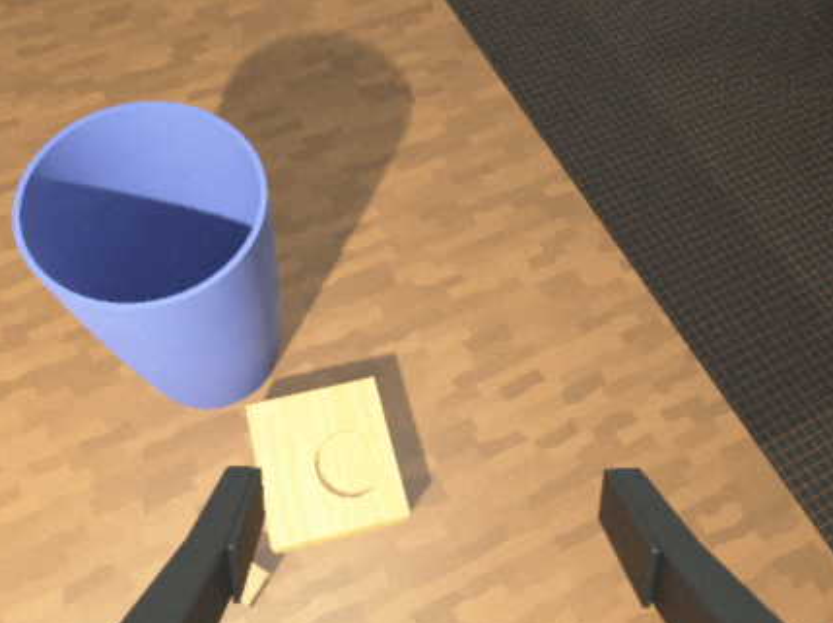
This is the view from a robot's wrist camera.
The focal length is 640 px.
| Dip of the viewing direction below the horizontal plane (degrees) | 64 deg |
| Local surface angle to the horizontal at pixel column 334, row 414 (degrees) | 0 deg |
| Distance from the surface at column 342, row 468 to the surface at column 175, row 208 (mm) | 213 mm |
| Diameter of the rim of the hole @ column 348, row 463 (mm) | 47 mm |
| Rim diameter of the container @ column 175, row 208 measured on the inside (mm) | 121 mm |
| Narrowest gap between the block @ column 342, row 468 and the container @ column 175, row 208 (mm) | 15 mm |
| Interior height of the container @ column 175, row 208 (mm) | 197 mm |
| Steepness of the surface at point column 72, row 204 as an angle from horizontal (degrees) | 89 deg |
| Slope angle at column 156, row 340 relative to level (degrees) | 89 deg |
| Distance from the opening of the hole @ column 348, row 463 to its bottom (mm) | 6 mm |
